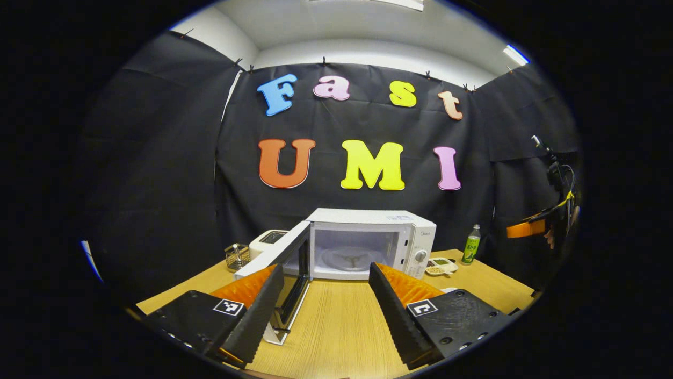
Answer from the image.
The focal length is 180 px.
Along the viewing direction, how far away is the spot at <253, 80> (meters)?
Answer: 0.804 meters
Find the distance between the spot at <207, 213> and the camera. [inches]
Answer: 27.5 inches
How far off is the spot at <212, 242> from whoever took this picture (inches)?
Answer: 28.0 inches
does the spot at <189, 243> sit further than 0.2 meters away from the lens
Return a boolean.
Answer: true
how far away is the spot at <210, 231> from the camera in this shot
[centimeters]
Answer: 70.7 centimeters
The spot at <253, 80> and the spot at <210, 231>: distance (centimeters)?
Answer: 107.9 centimeters
